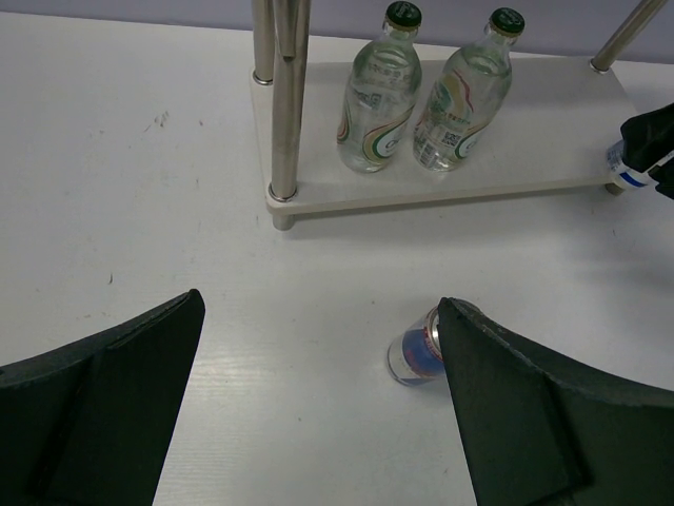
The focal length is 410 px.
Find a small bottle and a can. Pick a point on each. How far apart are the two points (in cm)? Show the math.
Small bottle: pixel (384, 79), depth ≈ 34.1 cm
Can: pixel (415, 355), depth ≈ 34.4 cm
Offset across the image ≈ 23.1 cm
Depth offset = 34.4 − 34.1 = 0.3 cm
Straight-line distance = √(offset across the image² + depth offset²) = √(23.1² + 0.3²) = 23.1 cm
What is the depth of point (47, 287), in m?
0.417
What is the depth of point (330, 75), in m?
0.496
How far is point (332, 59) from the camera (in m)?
0.598
